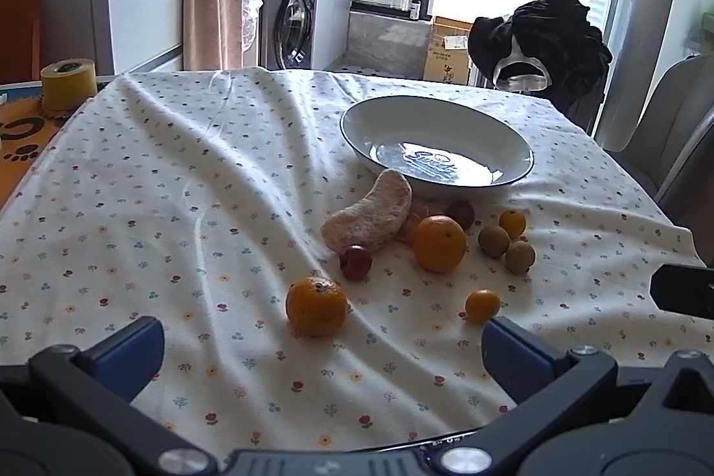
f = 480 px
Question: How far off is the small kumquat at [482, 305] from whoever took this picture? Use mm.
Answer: about 325 mm

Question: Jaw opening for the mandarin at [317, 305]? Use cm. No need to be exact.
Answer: about 4 cm

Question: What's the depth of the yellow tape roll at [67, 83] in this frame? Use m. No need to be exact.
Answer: about 0.57 m

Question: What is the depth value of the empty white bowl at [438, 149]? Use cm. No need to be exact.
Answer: about 54 cm

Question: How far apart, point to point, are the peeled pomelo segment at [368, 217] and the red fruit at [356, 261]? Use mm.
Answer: about 48 mm

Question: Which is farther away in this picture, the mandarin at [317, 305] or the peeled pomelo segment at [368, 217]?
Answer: the peeled pomelo segment

